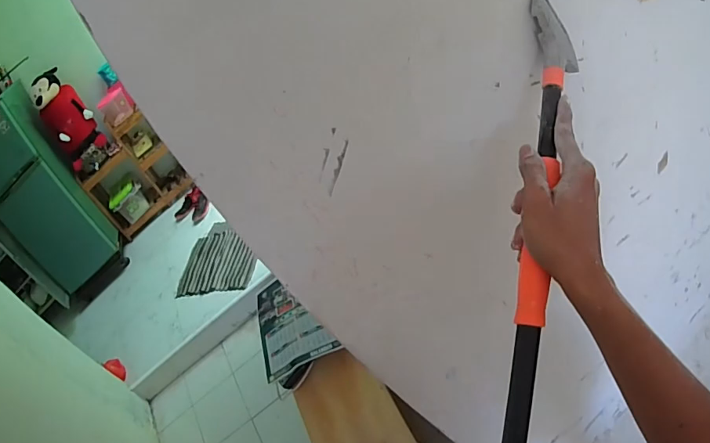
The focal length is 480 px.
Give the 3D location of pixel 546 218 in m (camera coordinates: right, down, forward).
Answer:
(0.149, -0.002, 0.357)

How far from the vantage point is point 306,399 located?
4.890 feet

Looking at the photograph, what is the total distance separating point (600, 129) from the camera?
0.553m

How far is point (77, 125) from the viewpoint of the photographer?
2.736 m

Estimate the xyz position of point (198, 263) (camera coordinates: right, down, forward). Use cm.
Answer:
(-89.6, 23.1, 262.3)

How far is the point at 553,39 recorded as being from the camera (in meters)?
0.414

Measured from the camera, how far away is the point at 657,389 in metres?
0.315

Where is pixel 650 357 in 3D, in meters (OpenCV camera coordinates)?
(0.228, 0.113, 0.320)

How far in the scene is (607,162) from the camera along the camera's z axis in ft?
1.965

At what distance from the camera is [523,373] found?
0.374 m

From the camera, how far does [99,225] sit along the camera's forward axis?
287.0cm

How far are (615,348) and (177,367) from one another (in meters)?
2.425

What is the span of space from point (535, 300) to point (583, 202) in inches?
3.62

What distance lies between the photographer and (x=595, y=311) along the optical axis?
34.1 cm
